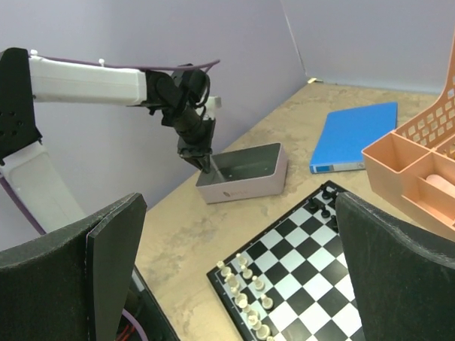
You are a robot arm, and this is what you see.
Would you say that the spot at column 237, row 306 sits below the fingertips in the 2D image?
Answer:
Yes.
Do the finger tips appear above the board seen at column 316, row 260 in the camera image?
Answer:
Yes.
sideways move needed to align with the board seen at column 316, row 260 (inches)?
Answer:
Right by 4.4 inches.
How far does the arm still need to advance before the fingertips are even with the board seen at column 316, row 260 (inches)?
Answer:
~4.5 inches.
